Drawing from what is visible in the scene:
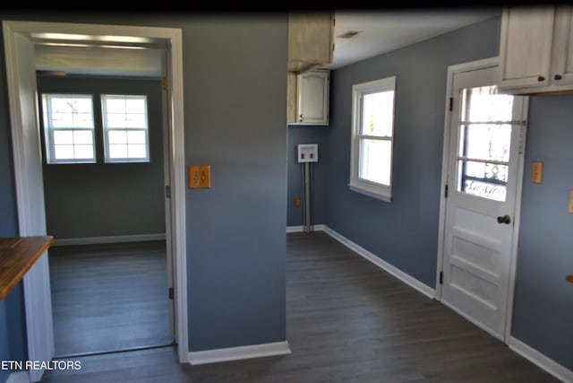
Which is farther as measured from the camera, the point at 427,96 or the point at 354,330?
the point at 427,96

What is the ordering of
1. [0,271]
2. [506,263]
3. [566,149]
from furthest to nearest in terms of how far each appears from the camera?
[506,263]
[566,149]
[0,271]

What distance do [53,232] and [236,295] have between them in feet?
12.8

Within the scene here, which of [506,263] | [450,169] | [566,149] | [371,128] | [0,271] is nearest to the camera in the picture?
[0,271]

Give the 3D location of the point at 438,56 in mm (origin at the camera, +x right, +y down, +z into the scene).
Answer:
(1287, -1146, 3779)

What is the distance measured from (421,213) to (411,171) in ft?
1.41

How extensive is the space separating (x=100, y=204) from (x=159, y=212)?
750 millimetres

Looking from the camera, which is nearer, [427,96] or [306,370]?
[306,370]

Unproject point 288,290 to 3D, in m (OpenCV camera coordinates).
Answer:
(0.02, 0.91, 4.12)

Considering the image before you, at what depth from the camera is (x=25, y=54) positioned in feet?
8.16

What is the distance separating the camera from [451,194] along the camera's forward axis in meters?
3.67

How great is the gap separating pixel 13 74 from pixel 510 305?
338 cm

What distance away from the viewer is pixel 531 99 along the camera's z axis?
286cm

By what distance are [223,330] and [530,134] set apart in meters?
2.35

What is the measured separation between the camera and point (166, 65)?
2748mm

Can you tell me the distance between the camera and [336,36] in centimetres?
376

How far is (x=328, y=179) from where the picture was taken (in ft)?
20.9

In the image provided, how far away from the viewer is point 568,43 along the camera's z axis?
7.32ft

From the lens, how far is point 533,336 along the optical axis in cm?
289

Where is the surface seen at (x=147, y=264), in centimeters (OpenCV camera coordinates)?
(-155, 81, 497)

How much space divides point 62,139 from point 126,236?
4.84ft

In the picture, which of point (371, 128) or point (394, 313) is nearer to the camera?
point (394, 313)

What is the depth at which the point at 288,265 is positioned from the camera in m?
4.86
